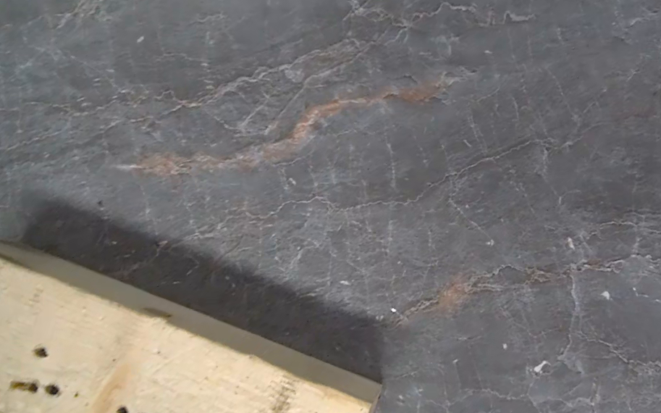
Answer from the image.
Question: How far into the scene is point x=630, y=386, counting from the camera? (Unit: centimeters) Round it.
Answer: 21 centimeters

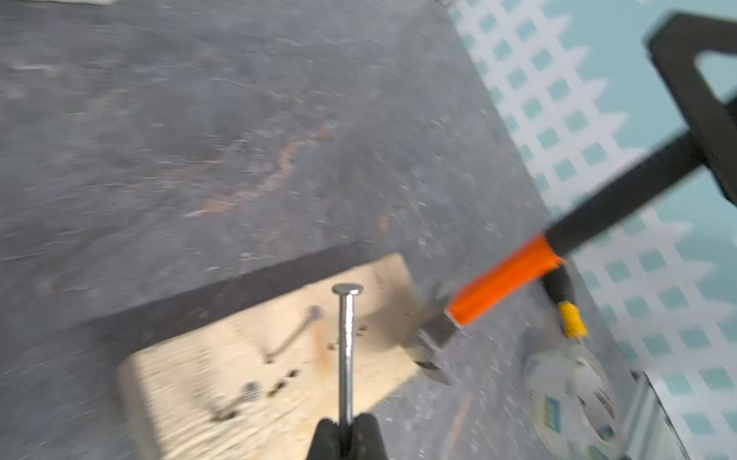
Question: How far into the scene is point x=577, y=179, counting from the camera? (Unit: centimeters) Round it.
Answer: 69 centimeters

